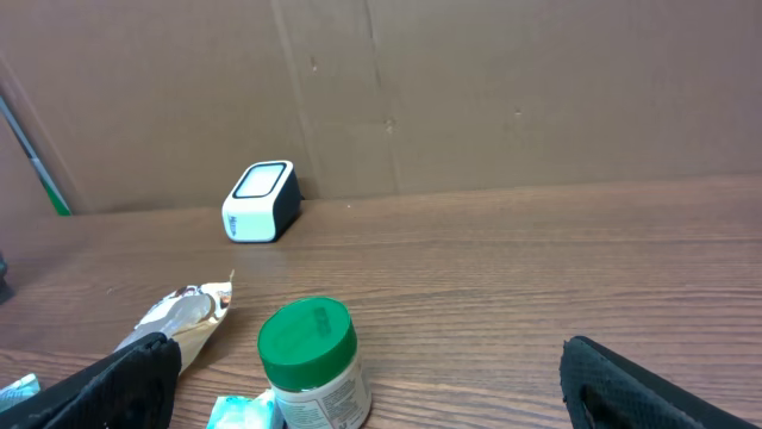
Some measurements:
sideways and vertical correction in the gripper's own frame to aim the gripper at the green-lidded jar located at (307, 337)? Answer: 0.047 m to the left / 0.110 m down
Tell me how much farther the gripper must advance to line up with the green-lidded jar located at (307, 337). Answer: approx. 0.126 m
